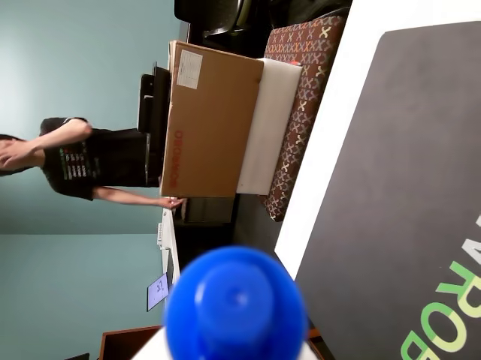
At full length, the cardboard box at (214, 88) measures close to 400 mm.
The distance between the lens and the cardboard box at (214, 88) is 659 mm.
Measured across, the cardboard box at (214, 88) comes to 220 mm.
